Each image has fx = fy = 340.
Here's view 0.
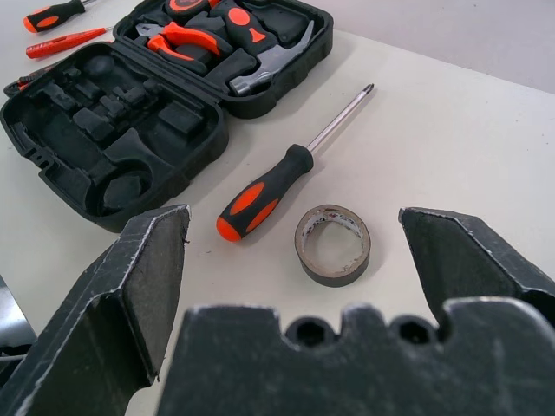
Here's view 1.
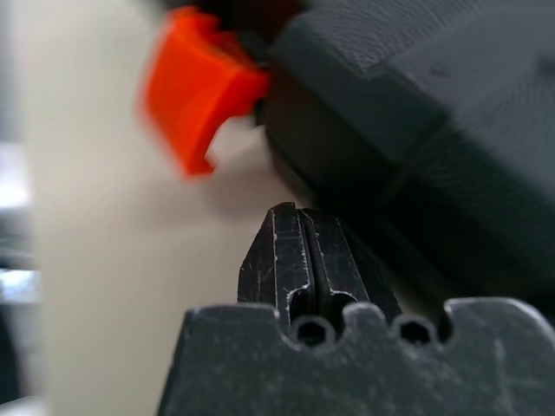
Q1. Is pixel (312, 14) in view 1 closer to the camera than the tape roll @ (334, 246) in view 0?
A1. yes

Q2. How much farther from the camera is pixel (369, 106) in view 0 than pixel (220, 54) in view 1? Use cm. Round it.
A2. 21 cm

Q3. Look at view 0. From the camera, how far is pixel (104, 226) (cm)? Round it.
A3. 26 cm

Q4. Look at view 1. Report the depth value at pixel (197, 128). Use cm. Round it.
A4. 9 cm

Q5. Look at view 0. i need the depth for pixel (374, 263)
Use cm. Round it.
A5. 22 cm

